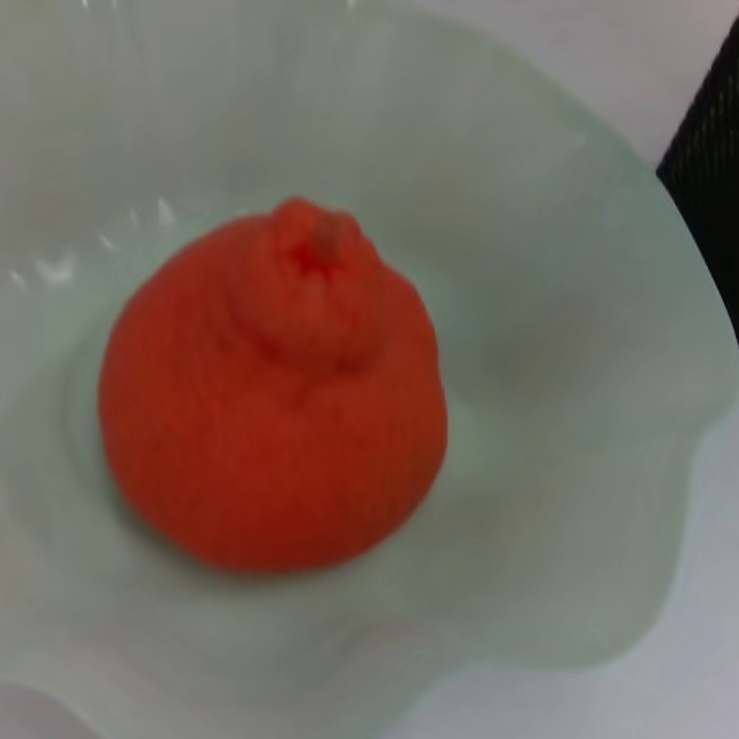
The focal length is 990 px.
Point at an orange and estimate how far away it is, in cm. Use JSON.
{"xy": [275, 407], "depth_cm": 21.4}
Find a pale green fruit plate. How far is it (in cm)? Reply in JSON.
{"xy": [577, 537], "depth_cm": 23.0}
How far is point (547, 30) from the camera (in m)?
0.376
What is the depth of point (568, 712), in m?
0.233
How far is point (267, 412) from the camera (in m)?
0.214
